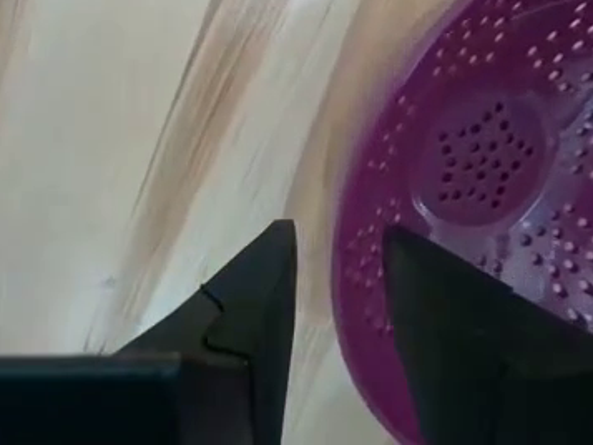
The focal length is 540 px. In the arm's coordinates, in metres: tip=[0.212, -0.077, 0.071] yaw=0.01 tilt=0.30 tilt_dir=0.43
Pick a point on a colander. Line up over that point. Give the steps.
Colander: at (588, 146)
Going straight down, the gripper lands at: (264, 163)
Gap right in the picture ≈ 0.104 m
Gap up in the picture ≈ 0.005 m
Picture right, in the arm's axes = (cos(yaw), sin(yaw)) = (cos(0.01), sin(0.01)) = (1.000, 0.010)
Picture up, in the arm's axes = (-sin(yaw), cos(yaw)) = (-0.010, 1.000)
Move = gap right × picture right + gap up × picture up = 0.104 × (1.000, 0.010) + 0.005 × (-0.010, 1.000) = (0.104, 0.006) m
Goal = tip + move = (0.212, -0.077) + (0.104, 0.006) = (0.316, -0.071) m
Length of the move = √(0.104² + 0.006²) = 0.104 m
Already lined up (within 0.02 m)? 0.104 ≥ 0.02, so no
